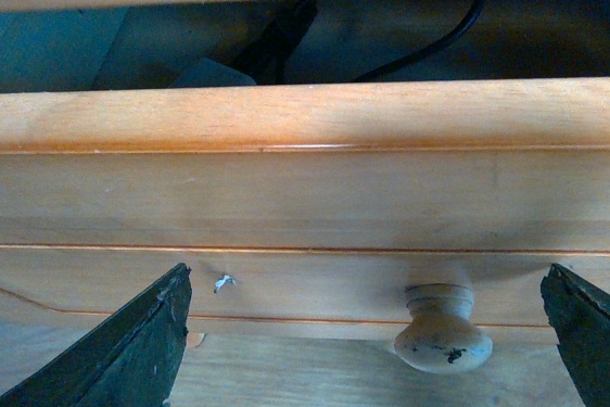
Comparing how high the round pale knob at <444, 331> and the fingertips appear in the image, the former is lower.
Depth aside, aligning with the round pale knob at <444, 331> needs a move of 0.020 metres to the right and 0.011 metres down.
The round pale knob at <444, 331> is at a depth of 0.100 metres.
